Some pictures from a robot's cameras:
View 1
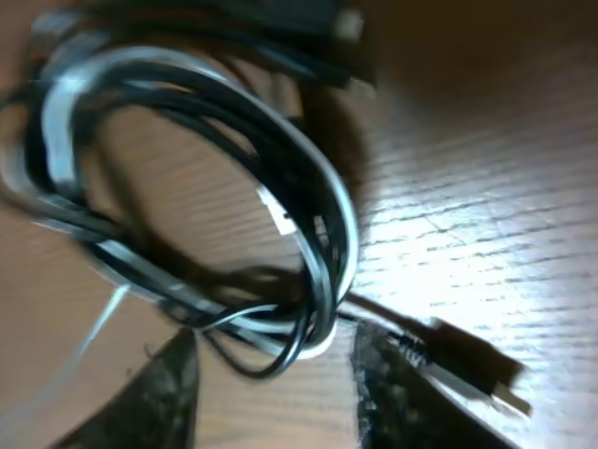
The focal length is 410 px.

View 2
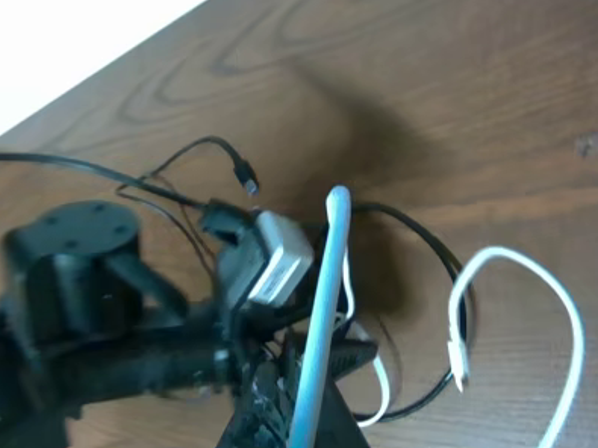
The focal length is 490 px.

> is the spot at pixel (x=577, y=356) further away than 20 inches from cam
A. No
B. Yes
A
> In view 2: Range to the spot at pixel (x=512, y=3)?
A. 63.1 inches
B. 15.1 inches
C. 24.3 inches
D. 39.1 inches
B
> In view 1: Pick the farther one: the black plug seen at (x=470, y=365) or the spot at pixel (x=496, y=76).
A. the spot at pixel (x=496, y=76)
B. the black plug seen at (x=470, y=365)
B
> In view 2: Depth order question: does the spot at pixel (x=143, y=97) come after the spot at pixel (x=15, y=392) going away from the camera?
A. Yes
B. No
A
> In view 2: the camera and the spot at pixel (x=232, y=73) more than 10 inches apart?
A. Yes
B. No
A
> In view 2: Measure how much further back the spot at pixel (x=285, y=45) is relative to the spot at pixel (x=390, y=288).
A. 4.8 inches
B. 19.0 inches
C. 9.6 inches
A
